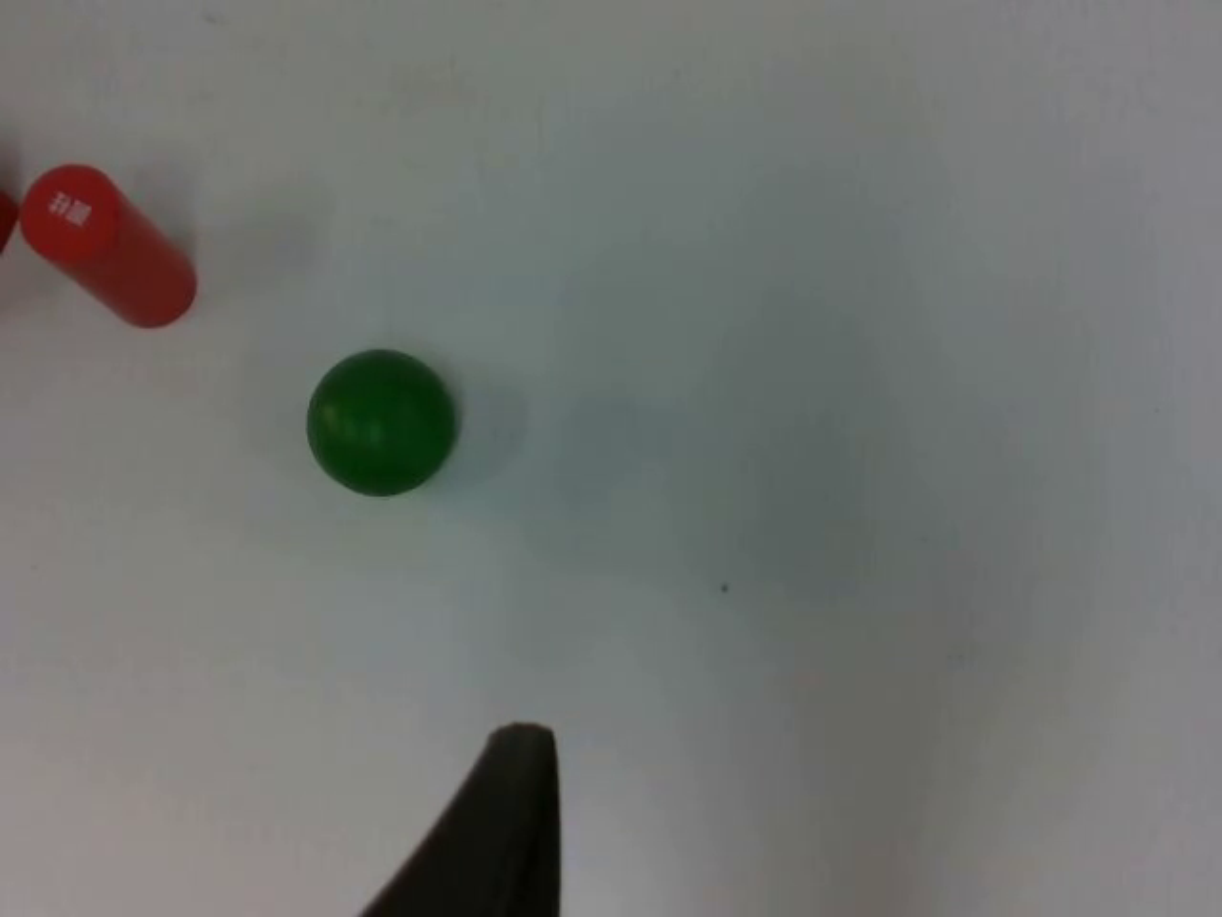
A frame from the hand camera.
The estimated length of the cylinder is 62 millimetres.
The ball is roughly 43 millimetres across.
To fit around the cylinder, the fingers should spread 28 millimetres.
